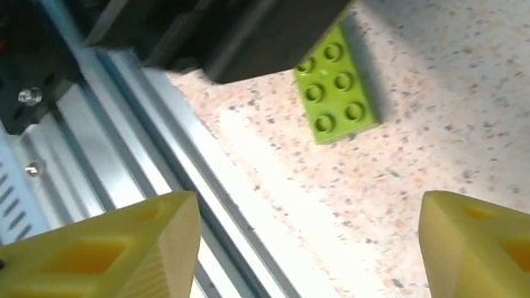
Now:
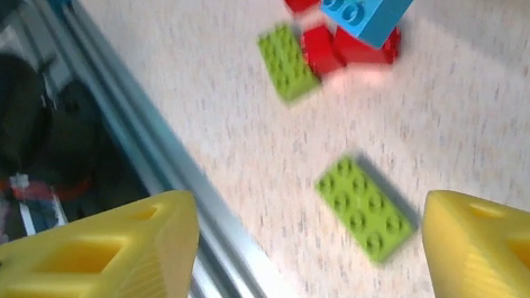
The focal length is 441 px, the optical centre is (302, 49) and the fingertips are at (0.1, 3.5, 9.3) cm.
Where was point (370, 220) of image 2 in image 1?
[333, 98]
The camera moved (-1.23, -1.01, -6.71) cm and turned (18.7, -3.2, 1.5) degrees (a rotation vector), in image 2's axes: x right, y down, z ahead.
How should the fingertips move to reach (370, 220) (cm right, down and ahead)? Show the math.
Match in image 1: (333, 98)
Lens distortion: small
With the camera's turn undone = (333, 98) rotated by (-18.7, 3.2, -1.5) degrees = (366, 255)
Shift in y = 255 - 220 = 35 px
Pixels from centre = 255 - 49 = 206 px
Depth = (focal length * move down - pixels from centre * move ahead) / shift = (441 * (-1.01) - 206 * (-6.71)) / 35 = (-445.41 - (-1382.26)) / 35 = 936.85 / 35 = 26.8 cm
Right of the camera = (x - centre x) * depth / focal length = (370 - 302) * 26.8 / 441 = 4.1 cm
Down from the camera = (y - centre y) * depth / focal length = (220 - 49) * 26.8 / 441 = 10.4 cm
From the fingertips = (right, down, depth) - fingertips = (4.1, 10.4, 26.8) - (0.1, 3.5, 9.3) = (4.0, 6.9, 17.5) cm
Would the fingertips close on that exact spot? no
